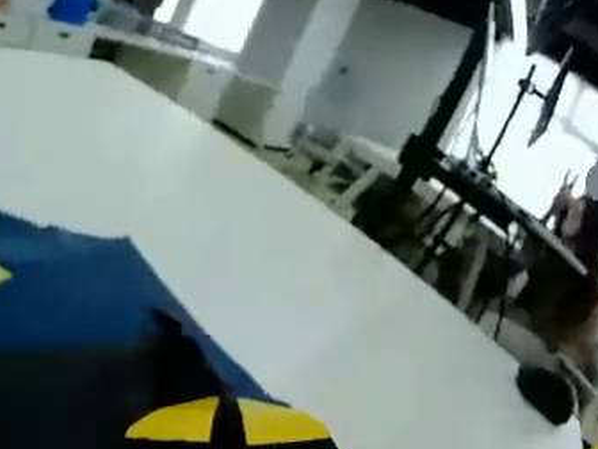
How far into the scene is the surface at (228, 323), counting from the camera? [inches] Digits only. 8.4
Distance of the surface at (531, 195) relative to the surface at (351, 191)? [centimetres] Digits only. 269.7
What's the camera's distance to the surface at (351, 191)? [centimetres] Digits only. 204.1
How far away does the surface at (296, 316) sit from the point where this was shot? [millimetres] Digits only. 253
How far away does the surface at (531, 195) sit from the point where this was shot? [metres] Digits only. 3.524
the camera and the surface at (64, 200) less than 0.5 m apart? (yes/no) yes
